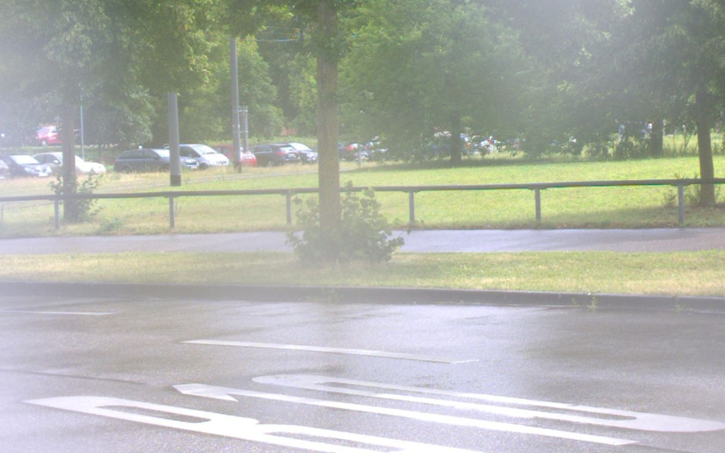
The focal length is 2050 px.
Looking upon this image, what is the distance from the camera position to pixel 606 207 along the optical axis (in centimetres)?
3289

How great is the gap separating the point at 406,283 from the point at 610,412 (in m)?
9.86

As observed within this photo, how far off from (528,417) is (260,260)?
15657 millimetres

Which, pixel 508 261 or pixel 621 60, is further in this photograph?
pixel 621 60

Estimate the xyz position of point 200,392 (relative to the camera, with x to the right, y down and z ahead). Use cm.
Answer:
(-103, 105, 1308)

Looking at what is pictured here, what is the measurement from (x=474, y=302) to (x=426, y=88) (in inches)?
1955

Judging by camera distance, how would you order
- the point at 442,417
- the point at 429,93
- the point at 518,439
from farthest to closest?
the point at 429,93, the point at 442,417, the point at 518,439

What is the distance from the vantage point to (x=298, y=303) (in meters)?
21.7

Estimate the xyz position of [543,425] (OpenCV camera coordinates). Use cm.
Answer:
(99, 108, 1120)

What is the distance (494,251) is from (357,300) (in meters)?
4.94

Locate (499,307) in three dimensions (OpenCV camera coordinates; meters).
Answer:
(1.35, 0.79, 20.16)

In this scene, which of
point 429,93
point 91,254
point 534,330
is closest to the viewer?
point 534,330

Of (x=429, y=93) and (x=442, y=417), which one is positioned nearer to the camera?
(x=442, y=417)

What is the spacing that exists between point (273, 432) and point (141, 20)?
1035 inches

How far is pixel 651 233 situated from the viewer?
28302 millimetres

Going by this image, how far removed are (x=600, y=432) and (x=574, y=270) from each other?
484 inches

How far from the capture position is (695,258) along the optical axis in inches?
931

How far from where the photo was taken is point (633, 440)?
10426 mm

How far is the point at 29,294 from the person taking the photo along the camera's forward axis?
79.8 ft

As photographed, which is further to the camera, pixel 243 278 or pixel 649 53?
pixel 649 53

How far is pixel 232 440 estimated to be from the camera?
35.8ft

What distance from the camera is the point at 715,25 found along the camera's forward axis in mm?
29406

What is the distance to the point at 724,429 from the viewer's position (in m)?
10.8
